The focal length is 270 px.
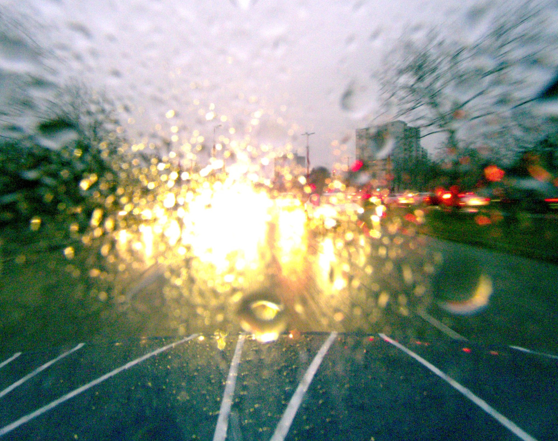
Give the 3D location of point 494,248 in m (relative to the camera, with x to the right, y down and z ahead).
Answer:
(5.27, 0.66, 7.62)

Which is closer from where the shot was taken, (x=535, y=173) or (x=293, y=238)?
(x=293, y=238)

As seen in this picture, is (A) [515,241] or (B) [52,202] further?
(B) [52,202]

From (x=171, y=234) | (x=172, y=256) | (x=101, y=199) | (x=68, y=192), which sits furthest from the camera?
(x=101, y=199)

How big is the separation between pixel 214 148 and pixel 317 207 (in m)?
32.6

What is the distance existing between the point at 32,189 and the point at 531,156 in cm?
5506

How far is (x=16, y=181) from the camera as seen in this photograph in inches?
511

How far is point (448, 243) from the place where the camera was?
28.7 feet

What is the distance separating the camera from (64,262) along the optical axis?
663cm

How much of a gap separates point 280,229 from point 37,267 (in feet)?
29.2

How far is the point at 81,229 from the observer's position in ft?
41.9

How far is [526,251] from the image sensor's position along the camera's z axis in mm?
7511

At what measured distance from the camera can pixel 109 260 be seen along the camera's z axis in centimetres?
691

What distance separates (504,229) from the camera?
40.5ft

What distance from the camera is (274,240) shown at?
9.73 meters

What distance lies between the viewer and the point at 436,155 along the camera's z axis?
75.3m

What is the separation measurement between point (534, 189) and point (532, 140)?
6.52 m

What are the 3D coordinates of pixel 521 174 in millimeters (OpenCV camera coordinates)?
(30881, -6167, 39251)

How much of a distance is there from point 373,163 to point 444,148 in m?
28.8

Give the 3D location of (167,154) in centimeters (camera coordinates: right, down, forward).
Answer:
(-3131, -1818, 7000)

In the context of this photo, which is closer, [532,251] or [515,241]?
[532,251]

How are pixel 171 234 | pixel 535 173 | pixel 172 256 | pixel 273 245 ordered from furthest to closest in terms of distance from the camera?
pixel 535 173 → pixel 171 234 → pixel 273 245 → pixel 172 256

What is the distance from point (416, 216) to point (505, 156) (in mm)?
30333
